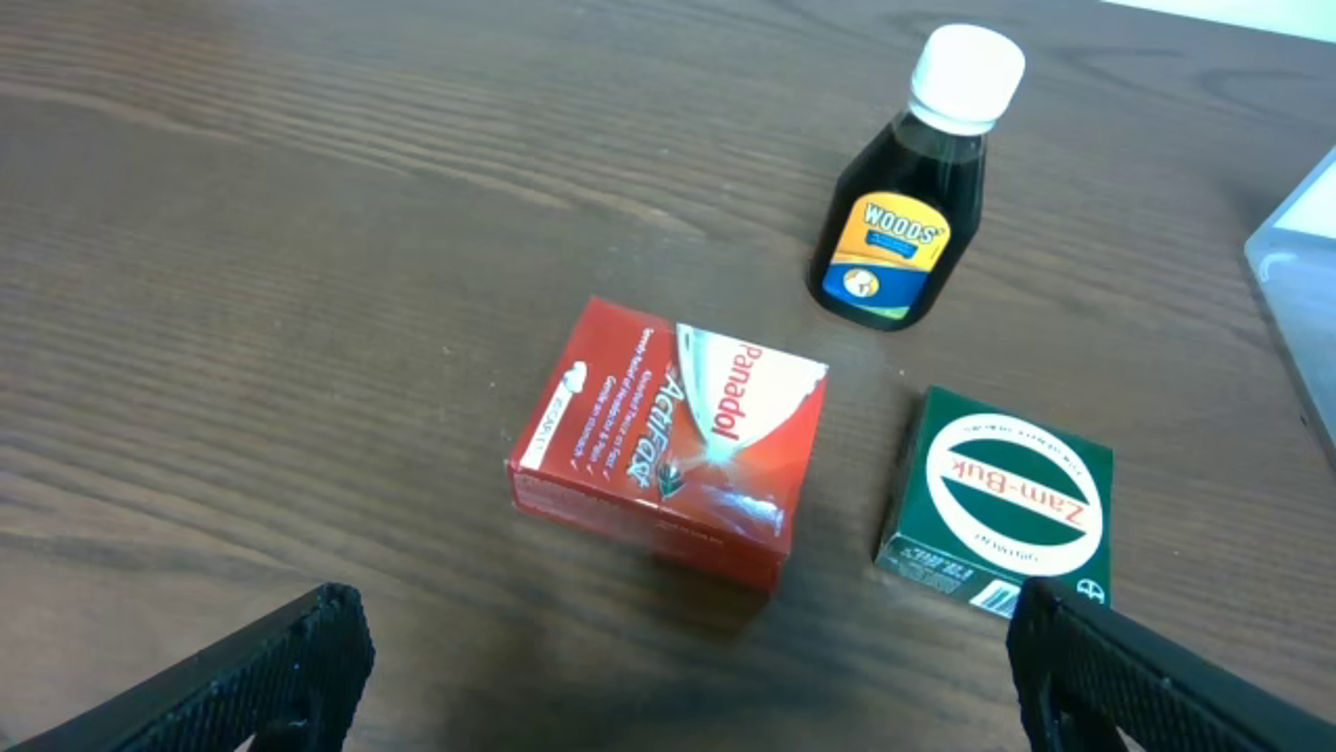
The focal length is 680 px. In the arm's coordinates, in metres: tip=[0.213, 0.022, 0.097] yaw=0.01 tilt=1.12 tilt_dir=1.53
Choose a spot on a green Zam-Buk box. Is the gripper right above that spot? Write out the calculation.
Green Zam-Buk box: pixel (998, 519)
Spot straight below the gripper: (624, 750)
Gap right in the picture: about 0.111 m
Gap up in the picture: about 0.061 m
Picture right, in the arm's axes = (cos(yaw), sin(yaw)) = (cos(0.01), sin(0.01)) = (1.000, 0.010)
Picture up, in the arm's axes = (-sin(yaw), cos(yaw)) = (-0.010, 1.000)
Move = gap right * picture right + gap up * picture up = 0.111 * (1.000, 0.010) + 0.061 * (-0.010, 1.000) = (0.110, 0.062) m
Target = tip + move = (0.213, 0.022) + (0.110, 0.062) = (0.323, 0.084) m
Length of the move = sqrt(0.110^2 + 0.062^2) = 0.126 m
Lined up (within 0.02 m)? 0.126 >= 0.02, so no
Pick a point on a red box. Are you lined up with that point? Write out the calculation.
Red box: pixel (660, 452)
Spot straight below the gripper: (624, 750)
Gap right in the picture: about 0.006 m
Gap up in the picture: about 0.075 m
Picture right, in the arm's axes = (cos(yaw), sin(yaw)) = (cos(0.01), sin(0.01)) = (1.000, 0.010)
Picture up, in the arm's axes = (-sin(yaw), cos(yaw)) = (-0.010, 1.000)
Move = gap right * picture right + gap up * picture up = 0.006 * (1.000, 0.010) + 0.075 * (-0.010, 1.000) = (0.005, 0.075) m
Target = tip + move = (0.213, 0.022) + (0.005, 0.075) = (0.218, 0.097) m
Length of the move = sqrt(0.005^2 + 0.075^2) = 0.075 m
Lined up (within 0.02 m)? 0.075 >= 0.02, so no
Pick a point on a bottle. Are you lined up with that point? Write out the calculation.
Bottle: pixel (907, 205)
Spot straight below the gripper: (624, 750)
Gap right in the picture: about 0.087 m
Gap up in the picture: about 0.159 m
Picture right, in the arm's axes = (cos(yaw), sin(yaw)) = (cos(0.01), sin(0.01)) = (1.000, 0.010)
Picture up, in the arm's axes = (-sin(yaw), cos(yaw)) = (-0.010, 1.000)
Move = gap right * picture right + gap up * picture up = 0.087 * (1.000, 0.010) + 0.159 * (-0.010, 1.000) = (0.085, 0.160) m
Target = tip + move = (0.213, 0.022) + (0.085, 0.160) = (0.298, 0.182) m
Length of the move = sqrt(0.085^2 + 0.160^2) = 0.181 m
Lined up (within 0.02 m)? 0.181 >= 0.02, so no
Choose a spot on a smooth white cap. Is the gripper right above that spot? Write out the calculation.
Smooth white cap: pixel (971, 61)
Spot straight below the gripper: (624, 750)
Gap right in the picture: about 0.091 m
Gap up in the picture: about 0.168 m
Picture right, in the arm's axes = (cos(yaw), sin(yaw)) = (cos(0.01), sin(0.01)) = (1.000, 0.010)
Picture up, in the arm's axes = (-sin(yaw), cos(yaw)) = (-0.010, 1.000)
Move = gap right * picture right + gap up * picture up = 0.091 * (1.000, 0.010) + 0.168 * (-0.010, 1.000) = (0.089, 0.169) m
Target = tip + move = (0.213, 0.022) + (0.089, 0.169) = (0.302, 0.191) m
Length of the move = sqrt(0.089^2 + 0.169^2) = 0.191 m
Lined up (within 0.02 m)? 0.191 >= 0.02, so no
